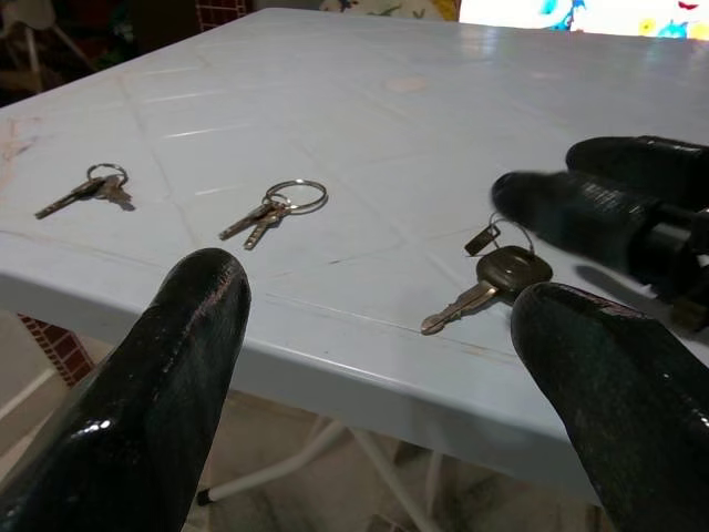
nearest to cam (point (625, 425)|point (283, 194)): point (625, 425)
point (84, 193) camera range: 12.8 inches
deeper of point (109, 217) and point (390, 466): point (390, 466)
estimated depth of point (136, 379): 2.4 inches
